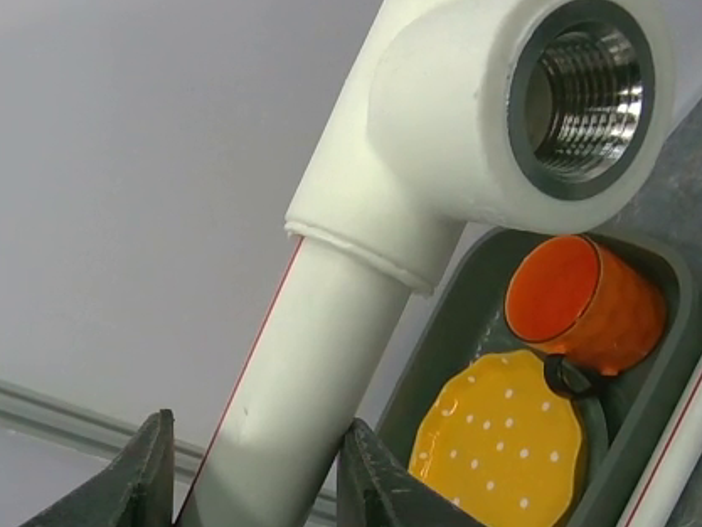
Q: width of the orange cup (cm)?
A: about 7.8 cm
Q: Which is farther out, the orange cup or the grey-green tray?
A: the grey-green tray
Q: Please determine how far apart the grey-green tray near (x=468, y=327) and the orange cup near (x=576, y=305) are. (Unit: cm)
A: about 17.3 cm
